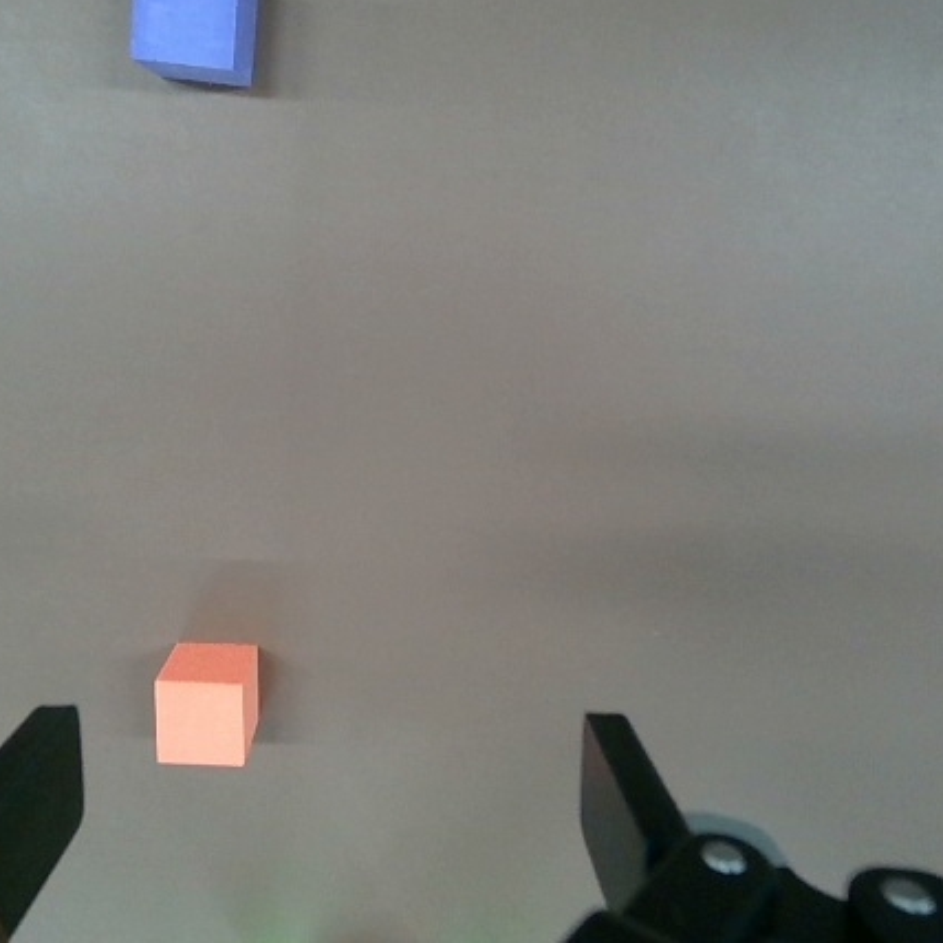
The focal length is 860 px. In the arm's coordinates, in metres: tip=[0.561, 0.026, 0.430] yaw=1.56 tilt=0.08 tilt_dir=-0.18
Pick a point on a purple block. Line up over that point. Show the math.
Purple block: pixel (194, 16)
Spot straight below the gripper: (381, 385)
Error right in the image ~ -0.102 m
Error up in the image ~ 0.223 m
Image right, in the arm's axes = (cos(yaw), sin(yaw)) = (cos(1.56), sin(1.56)) = (0.011, 1.000)
Image up, in the arm's axes = (-sin(yaw), cos(yaw)) = (-1.000, 0.011)
Move = error right * image right + error up * image up = -0.102 * (0.011, 1.000) + 0.223 * (-1.000, 0.011) = (-0.224, -0.100) m
New position = tip + move = (0.561, 0.026) + (-0.224, -0.100) = (0.337, -0.074) m
Length of the move = sqrt((-0.224)**2 + (-0.100)**2) = 0.245 m
Lined up to begin with (within 0.02 m)? 0.245 >= 0.02, so no
